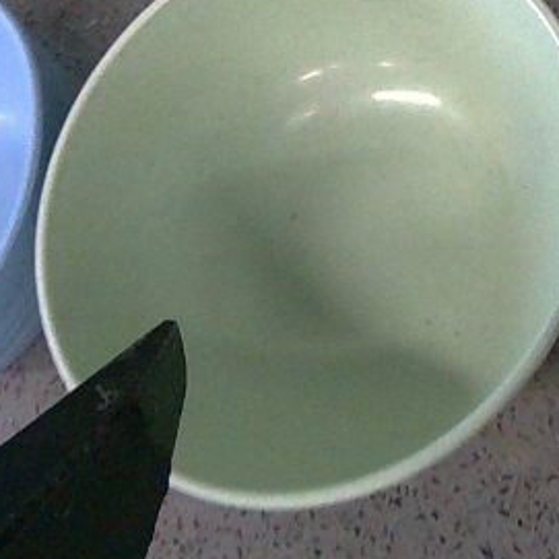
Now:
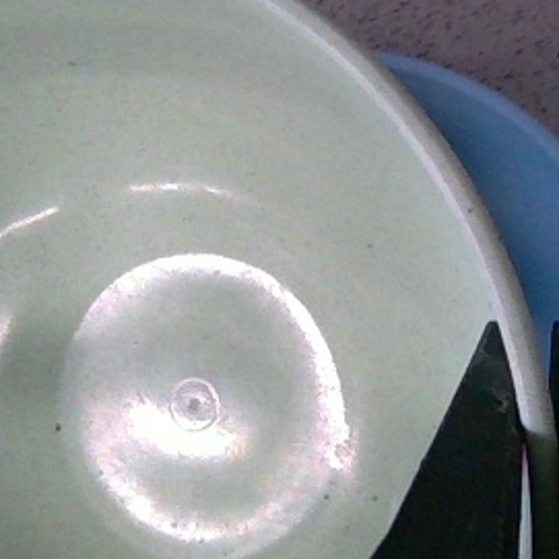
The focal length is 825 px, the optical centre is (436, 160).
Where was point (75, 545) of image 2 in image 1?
out of view
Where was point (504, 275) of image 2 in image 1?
moved
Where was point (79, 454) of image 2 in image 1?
out of view
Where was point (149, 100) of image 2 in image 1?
out of view
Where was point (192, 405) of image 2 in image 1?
out of view
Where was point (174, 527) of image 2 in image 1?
out of view
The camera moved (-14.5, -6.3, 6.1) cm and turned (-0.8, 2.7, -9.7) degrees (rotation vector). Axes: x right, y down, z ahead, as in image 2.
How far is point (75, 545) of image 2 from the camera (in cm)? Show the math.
Match in image 1: out of view, so can't triangulate
Estimated depth ≈ 13.9 cm
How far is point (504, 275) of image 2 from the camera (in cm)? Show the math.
Match in image 1: it moved, so can't triangulate
Estimated depth ≈ 8.5 cm
